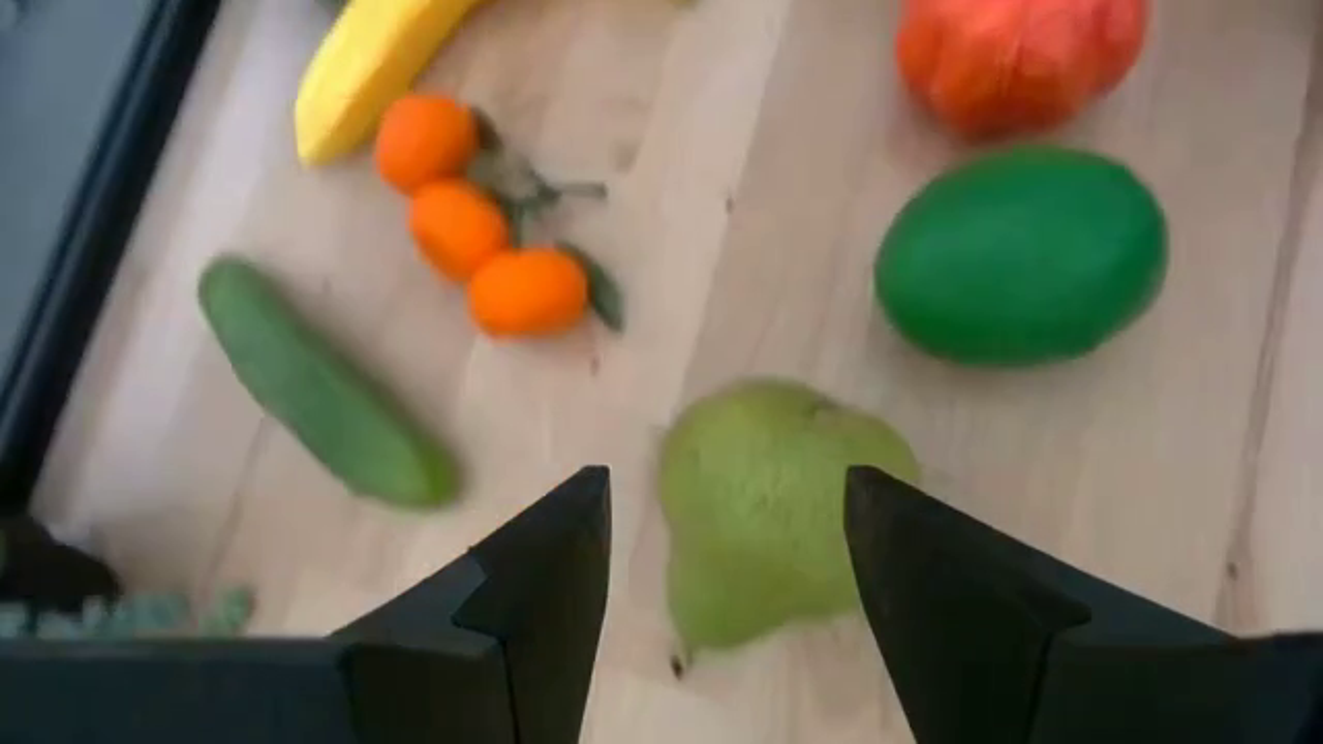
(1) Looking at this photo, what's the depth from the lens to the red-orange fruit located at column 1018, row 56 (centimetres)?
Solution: About 20.7 centimetres.
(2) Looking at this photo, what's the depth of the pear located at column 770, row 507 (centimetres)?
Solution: About 17.7 centimetres.
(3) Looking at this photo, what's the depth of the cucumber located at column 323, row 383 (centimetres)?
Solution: About 25.8 centimetres.
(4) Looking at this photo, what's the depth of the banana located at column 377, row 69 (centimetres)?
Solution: About 29.2 centimetres.
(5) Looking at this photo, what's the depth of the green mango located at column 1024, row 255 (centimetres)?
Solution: About 18.5 centimetres.
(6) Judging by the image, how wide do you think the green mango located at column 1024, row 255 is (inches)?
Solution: Close to 3.2 inches.
